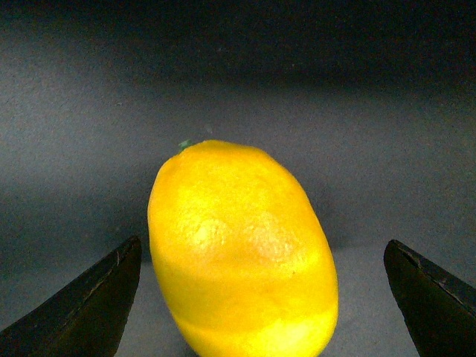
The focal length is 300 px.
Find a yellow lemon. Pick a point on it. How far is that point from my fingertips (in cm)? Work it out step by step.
Where the fingertips would meet: pixel (261, 248), depth ~ 10.0 cm
Yellow lemon: pixel (243, 262), depth ~ 7.6 cm
Ahead = object depth - fingertip depth = 7.6 - 10.0 = -2.4 cm
Right of the fingertips ~ -0.6 cm
Down from the fingertips ~ -0.2 cm
Distance = sqrt(ahead**2 + right**2 + down**2) = sqrt((-2.4)**2 + (-0.6)**2 + (-0.2)**2) = 2.5 cm
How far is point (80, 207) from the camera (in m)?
0.123
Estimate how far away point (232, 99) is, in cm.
12.9
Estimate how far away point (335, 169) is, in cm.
13.6
